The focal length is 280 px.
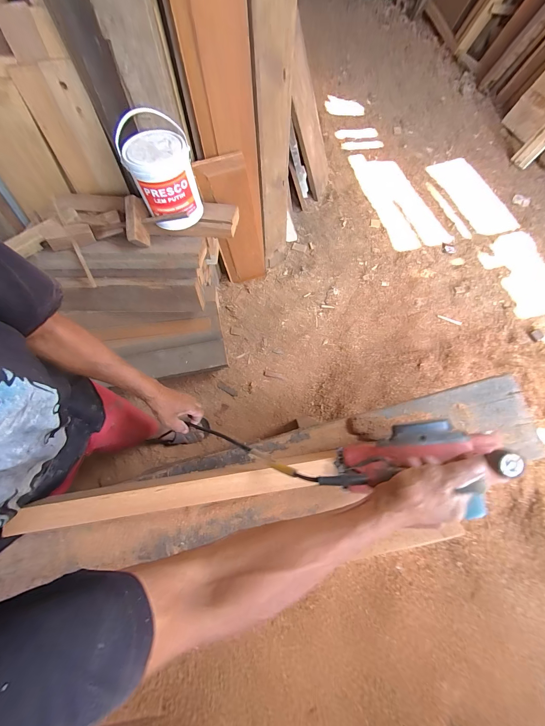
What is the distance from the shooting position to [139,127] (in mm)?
770

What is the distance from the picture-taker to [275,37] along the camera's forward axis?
2.406 feet

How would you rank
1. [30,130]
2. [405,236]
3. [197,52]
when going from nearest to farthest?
[197,52], [30,130], [405,236]

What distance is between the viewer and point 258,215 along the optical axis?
1159 mm

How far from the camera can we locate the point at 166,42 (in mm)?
677

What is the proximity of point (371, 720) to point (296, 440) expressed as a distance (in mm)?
604

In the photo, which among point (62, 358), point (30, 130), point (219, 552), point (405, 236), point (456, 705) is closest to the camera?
point (219, 552)

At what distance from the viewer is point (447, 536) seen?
74.9 centimetres

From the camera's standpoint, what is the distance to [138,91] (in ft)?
2.37

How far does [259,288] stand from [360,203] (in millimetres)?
892

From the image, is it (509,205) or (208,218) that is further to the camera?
(509,205)

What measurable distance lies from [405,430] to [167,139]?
95.1 cm

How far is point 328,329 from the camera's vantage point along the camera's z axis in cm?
142.6

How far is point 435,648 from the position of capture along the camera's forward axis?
0.64 m

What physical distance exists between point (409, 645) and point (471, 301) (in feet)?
5.04

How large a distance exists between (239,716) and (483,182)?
8.786ft

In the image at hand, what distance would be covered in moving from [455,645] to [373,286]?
140.0 cm

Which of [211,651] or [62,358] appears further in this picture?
[211,651]

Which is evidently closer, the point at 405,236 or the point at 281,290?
the point at 281,290

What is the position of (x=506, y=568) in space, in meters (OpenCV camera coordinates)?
(0.656, 0.576, 0.771)

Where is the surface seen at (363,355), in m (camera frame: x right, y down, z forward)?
(0.451, -0.040, 1.362)

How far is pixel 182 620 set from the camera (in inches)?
9.04

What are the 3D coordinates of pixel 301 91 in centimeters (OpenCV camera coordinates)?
(13.4, -122.8, 123.8)
